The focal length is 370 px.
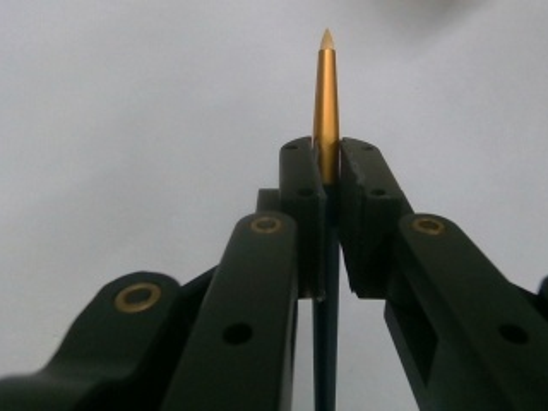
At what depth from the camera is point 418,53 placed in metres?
0.211

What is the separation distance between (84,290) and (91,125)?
7.6cm

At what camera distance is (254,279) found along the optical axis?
6.2 cm

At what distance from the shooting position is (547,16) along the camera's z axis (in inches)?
9.00

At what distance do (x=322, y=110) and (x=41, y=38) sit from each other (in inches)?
6.05

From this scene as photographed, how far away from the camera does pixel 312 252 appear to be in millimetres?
84

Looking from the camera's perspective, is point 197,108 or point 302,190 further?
point 197,108

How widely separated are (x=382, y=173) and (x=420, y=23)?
0.173 meters

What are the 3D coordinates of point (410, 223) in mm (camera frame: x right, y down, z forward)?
(28, 4, 75)

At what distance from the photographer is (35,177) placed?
0.175m

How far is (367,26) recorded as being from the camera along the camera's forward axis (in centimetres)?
21.1

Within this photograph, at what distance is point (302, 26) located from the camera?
0.675ft

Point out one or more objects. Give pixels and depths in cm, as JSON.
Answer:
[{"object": "pen", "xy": [326, 103], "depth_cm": 12.0}]

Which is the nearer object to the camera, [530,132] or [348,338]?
[348,338]

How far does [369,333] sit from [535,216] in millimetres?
119

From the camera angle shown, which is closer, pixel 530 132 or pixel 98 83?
pixel 98 83

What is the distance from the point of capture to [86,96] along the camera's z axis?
7.28 inches

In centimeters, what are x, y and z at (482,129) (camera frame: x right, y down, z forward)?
(12.1, -4.4, 20.6)
